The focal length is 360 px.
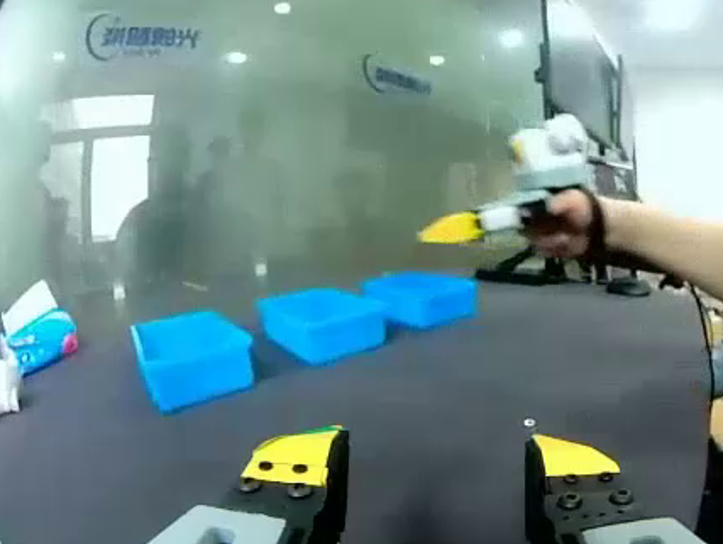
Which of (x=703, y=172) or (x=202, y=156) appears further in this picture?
(x=703, y=172)

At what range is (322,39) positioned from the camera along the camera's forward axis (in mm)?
695

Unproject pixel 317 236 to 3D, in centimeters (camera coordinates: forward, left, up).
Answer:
(76.6, 9.5, 7.6)

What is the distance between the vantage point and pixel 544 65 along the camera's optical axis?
62.8 centimetres

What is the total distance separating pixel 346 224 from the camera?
31.79 inches

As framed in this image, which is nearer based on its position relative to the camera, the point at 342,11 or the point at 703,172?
the point at 342,11

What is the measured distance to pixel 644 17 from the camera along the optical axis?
5.189 feet

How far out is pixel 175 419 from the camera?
0.910 ft

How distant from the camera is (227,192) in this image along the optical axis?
0.635 metres

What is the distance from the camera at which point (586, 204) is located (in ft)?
0.988

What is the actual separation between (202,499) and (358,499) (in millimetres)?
102

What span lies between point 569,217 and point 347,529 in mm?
331

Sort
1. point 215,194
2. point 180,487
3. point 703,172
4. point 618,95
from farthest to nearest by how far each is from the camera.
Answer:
point 703,172 > point 618,95 > point 215,194 > point 180,487

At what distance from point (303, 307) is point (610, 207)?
434 mm

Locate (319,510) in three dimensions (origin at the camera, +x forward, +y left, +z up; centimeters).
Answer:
(6.7, 1.2, -5.2)

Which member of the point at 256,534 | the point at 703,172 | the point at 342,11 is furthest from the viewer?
the point at 703,172

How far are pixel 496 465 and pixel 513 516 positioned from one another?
4.9cm

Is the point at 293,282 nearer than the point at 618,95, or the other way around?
the point at 293,282

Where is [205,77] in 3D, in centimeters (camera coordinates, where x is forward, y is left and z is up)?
(56.5, 31.5, 36.0)

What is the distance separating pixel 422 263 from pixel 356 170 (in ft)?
1.052

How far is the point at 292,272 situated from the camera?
74.0cm

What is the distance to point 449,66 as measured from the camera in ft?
3.097

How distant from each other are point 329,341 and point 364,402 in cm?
11.1
